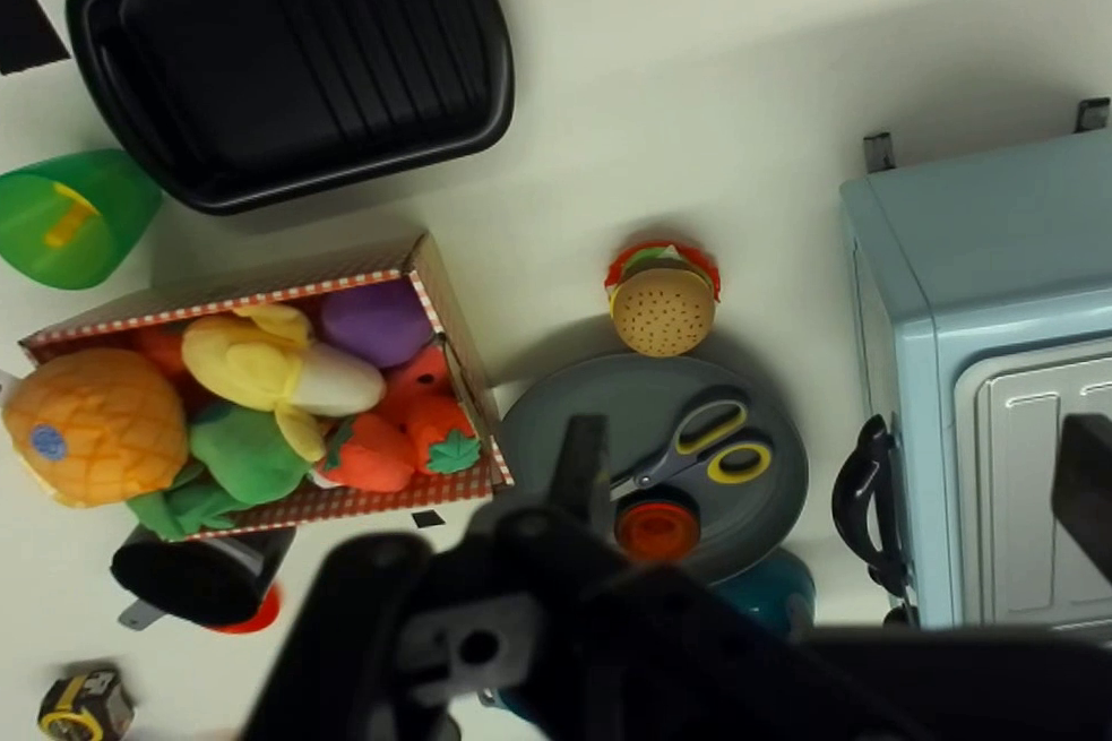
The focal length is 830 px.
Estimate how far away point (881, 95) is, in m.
0.526
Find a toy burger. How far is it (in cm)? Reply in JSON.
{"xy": [664, 306], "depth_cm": 53.8}
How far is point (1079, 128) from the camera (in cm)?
53.3
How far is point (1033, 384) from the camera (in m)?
0.383
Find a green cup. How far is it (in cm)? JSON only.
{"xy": [111, 198], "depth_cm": 51.0}
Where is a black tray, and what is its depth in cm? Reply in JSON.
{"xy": [302, 52], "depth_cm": 51.0}
